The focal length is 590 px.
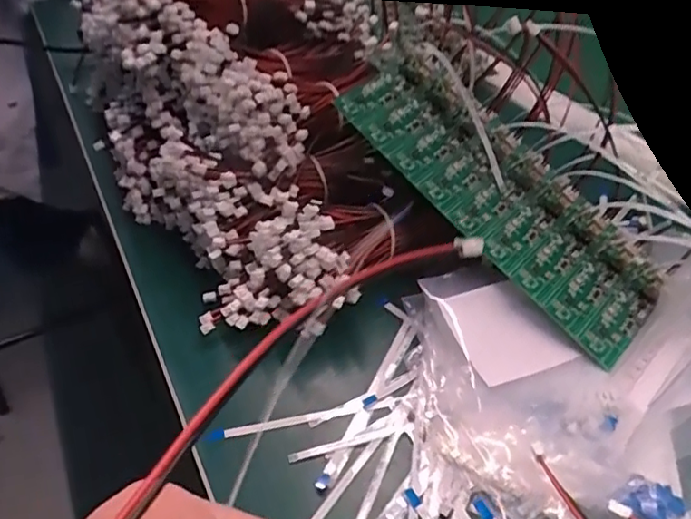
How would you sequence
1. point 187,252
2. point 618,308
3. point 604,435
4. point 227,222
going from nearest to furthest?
point 604,435 → point 618,308 → point 227,222 → point 187,252

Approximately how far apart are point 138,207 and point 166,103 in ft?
0.240

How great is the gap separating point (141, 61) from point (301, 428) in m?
0.216

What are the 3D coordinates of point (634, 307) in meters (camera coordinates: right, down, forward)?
(0.149, 0.025, 0.307)

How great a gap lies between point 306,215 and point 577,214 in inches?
5.82

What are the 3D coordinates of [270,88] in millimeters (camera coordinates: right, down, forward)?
(-41, -94, 325)

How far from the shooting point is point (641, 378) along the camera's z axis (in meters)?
0.285

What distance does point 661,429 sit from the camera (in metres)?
0.270

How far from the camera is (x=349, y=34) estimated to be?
0.405 meters

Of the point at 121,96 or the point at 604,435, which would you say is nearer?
the point at 604,435

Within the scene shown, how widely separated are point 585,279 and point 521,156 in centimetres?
7.6

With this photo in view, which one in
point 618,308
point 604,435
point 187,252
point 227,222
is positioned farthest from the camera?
point 187,252

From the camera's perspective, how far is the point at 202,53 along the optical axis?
1.115ft

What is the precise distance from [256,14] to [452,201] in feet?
0.636

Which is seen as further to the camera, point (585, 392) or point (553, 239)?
point (553, 239)

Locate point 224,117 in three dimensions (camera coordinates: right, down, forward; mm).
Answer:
(-69, -81, 337)

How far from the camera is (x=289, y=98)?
331 millimetres

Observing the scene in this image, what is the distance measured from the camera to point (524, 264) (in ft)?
0.990

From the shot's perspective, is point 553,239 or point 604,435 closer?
point 604,435

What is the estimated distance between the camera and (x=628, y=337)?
296 millimetres

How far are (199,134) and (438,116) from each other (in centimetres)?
14.7

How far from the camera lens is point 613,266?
31.6 cm

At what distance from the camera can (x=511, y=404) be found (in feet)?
0.887
